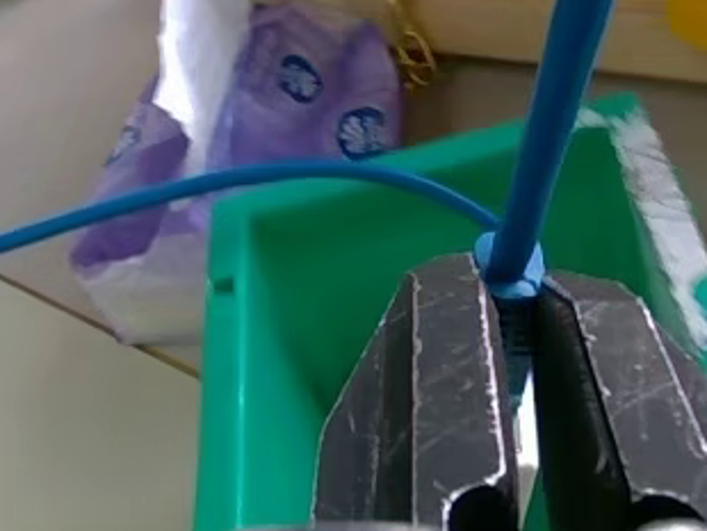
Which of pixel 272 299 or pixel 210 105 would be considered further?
pixel 210 105

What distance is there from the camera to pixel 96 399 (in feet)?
1.093

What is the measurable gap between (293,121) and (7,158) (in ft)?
0.605

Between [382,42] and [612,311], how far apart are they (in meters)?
0.307

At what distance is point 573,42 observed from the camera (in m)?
0.077

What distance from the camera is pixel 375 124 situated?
352 millimetres

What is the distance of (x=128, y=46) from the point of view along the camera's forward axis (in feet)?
1.643

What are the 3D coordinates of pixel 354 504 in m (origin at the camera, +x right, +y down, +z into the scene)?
(0.000, 0.017, 0.064)

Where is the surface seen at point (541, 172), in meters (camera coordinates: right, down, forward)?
(0.018, -0.009, 0.084)

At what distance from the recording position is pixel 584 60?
7.8cm

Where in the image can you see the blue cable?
(587, 23)

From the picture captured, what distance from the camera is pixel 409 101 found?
15.24 inches

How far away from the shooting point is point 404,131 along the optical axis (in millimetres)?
375

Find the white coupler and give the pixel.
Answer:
(530, 440)

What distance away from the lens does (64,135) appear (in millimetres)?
461

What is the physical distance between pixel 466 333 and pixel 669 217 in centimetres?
17.1

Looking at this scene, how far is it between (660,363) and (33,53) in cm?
51.7

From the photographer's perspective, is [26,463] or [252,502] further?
[26,463]

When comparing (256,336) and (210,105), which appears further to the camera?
(210,105)
